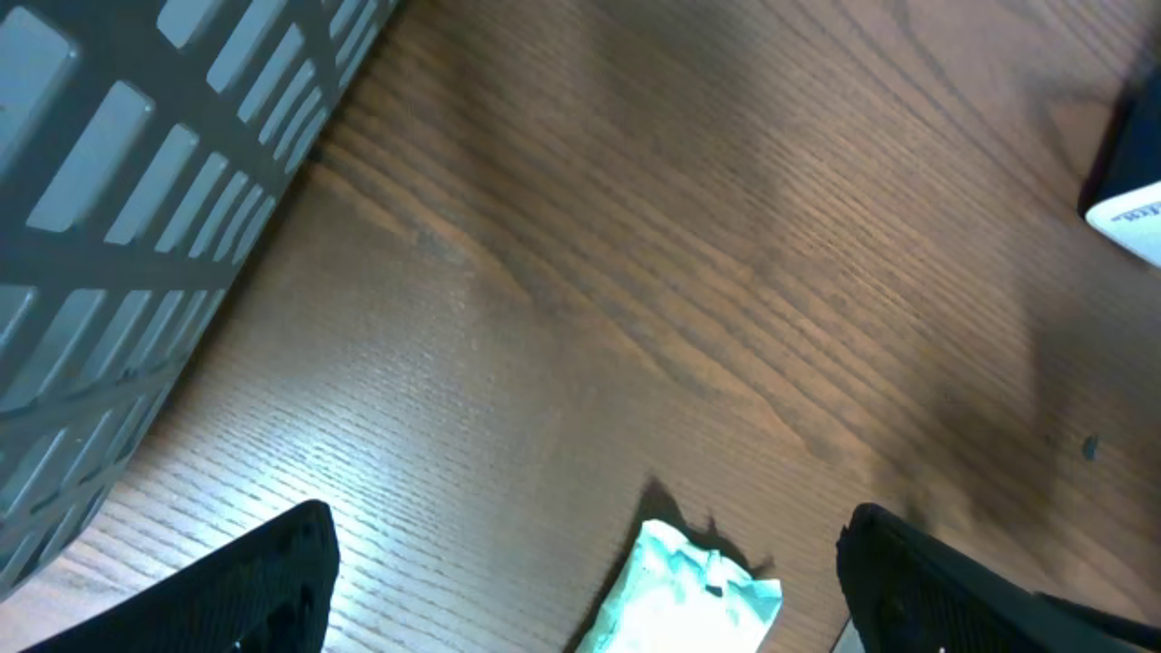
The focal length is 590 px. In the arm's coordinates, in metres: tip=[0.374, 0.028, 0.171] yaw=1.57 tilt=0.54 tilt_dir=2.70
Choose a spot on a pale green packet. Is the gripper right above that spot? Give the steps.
Pale green packet: at (686, 604)
Spot straight below the gripper: (485, 409)
Offset right in the picture ~ 0.088 m
Offset up in the picture ~ -0.087 m
Picture right, in the arm's axes = (cos(yaw), sin(yaw)) = (cos(1.57), sin(1.57)) = (0.001, 1.000)
Picture up, in the arm's axes = (-sin(yaw), cos(yaw)) = (-1.000, 0.001)
Move = offset right * picture right + offset up * picture up = 0.088 * (0.001, 1.000) + (-0.087) * (-1.000, 0.001) = (0.087, 0.088) m
New position = tip + move = (0.374, 0.028) + (0.087, 0.088) = (0.461, 0.116) m
Distance to move = sqrt(0.087**2 + 0.088**2) = 0.124 m
Lined up (within 0.02 m)? 0.124 >= 0.02, so no
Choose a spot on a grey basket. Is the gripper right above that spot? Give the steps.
Grey basket: at (171, 97)
Spot straight below the gripper: (485, 409)
Offset right in the picture ~ -0.071 m
Offset up in the picture ~ 0.075 m
Picture right, in the arm's axes = (cos(yaw), sin(yaw)) = (cos(1.57), sin(1.57)) = (0.001, 1.000)
Picture up, in the arm's axes = (-sin(yaw), cos(yaw)) = (-1.000, 0.001)
Move = offset right * picture right + offset up * picture up = -0.071 * (0.001, 1.000) + 0.075 * (-1.000, 0.001) = (-0.075, -0.071) m
New position = tip + move = (0.374, 0.028) + (-0.075, -0.071) = (0.299, -0.043) m
Distance to move = sqrt((-0.075)**2 + (-0.071)**2) = 0.103 m
Lined up (within 0.02 m)? 0.103 >= 0.02, so no
